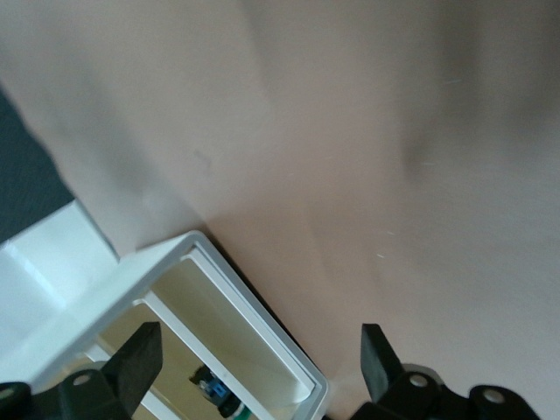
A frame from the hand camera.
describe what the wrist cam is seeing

A white container with divided compartments sits at the lower left, with a small blue, black and green item inside it. The rest of the view is mostly a plain pale surface with soft shadows, plus a dark patch at the left edge. Two black gripper fingers show along the bottom.

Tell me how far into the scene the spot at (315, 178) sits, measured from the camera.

0.230 meters

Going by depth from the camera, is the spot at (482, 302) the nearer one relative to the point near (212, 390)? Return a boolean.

true

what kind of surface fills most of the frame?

A smooth, pale beige-grey surface

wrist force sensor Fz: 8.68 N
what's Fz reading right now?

Fz is reading 8.68 N.

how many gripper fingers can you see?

Two gripper fingers are visible.

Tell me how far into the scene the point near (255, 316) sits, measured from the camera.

0.414 meters

